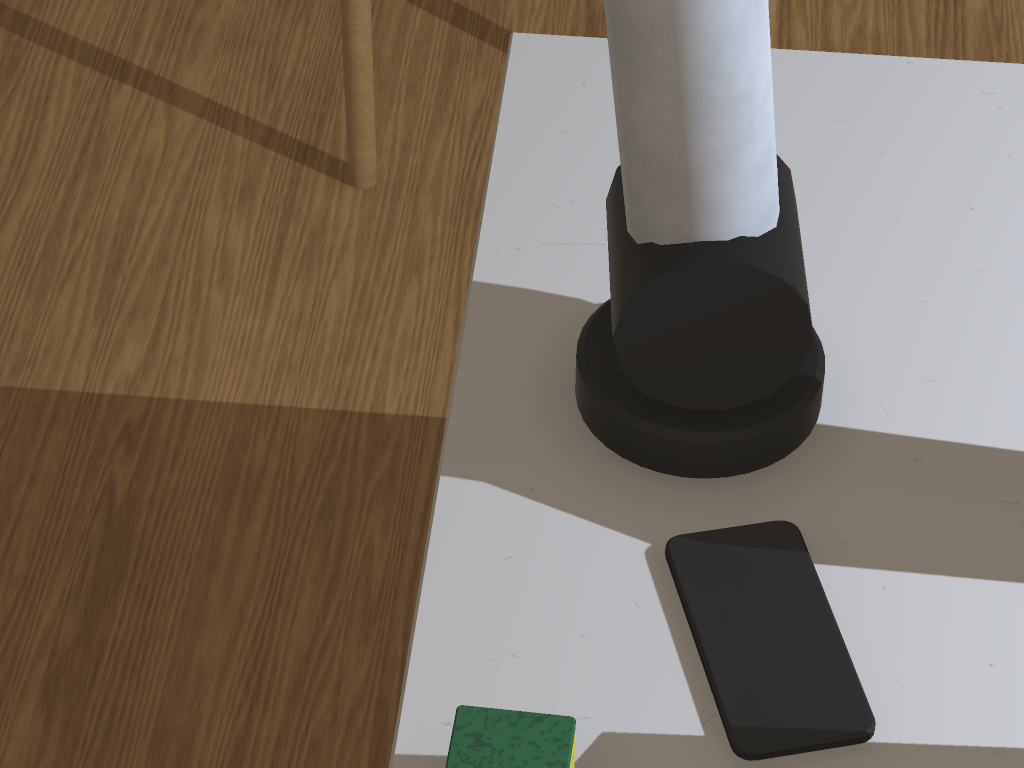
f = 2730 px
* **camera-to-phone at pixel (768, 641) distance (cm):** 139
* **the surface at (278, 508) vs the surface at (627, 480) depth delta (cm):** 87
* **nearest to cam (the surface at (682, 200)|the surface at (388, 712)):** surface at (682, 200)
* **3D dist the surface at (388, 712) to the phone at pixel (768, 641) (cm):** 84
